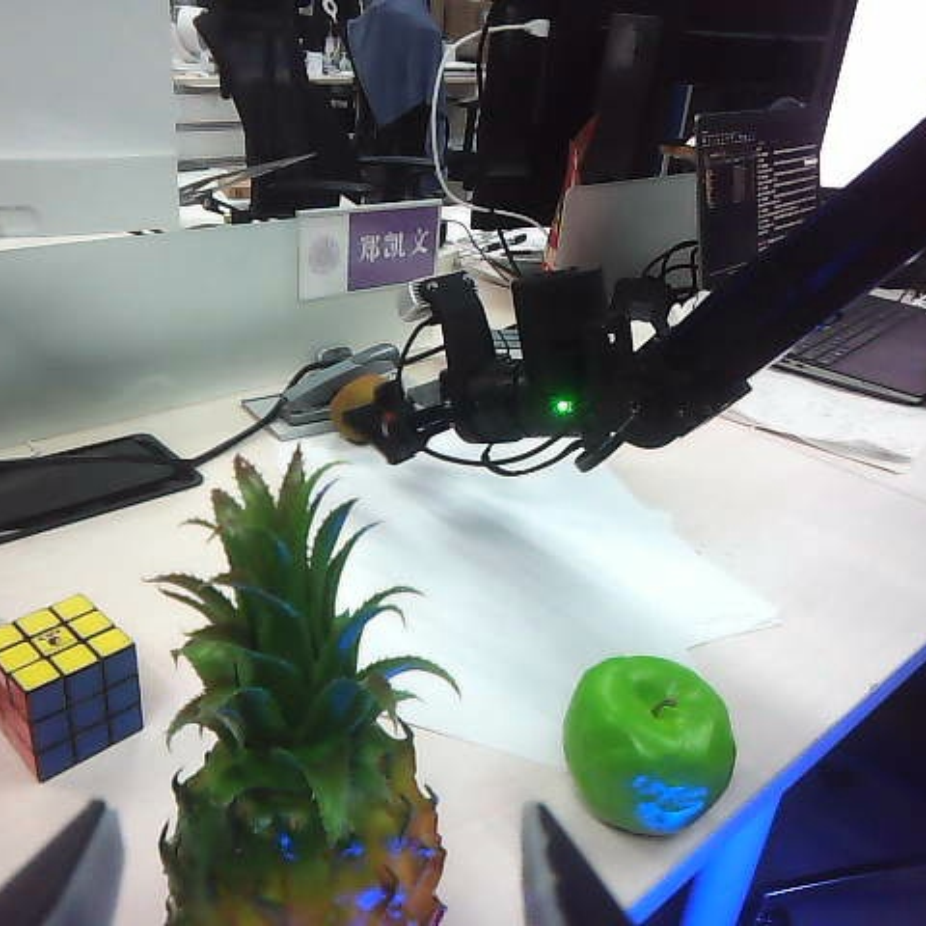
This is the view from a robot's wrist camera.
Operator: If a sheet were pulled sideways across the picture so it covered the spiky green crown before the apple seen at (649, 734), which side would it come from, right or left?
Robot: Left.
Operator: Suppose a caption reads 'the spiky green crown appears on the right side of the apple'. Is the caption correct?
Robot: No.
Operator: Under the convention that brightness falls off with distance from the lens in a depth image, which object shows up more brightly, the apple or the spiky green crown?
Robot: The spiky green crown.
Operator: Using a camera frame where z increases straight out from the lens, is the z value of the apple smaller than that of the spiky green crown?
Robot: No.
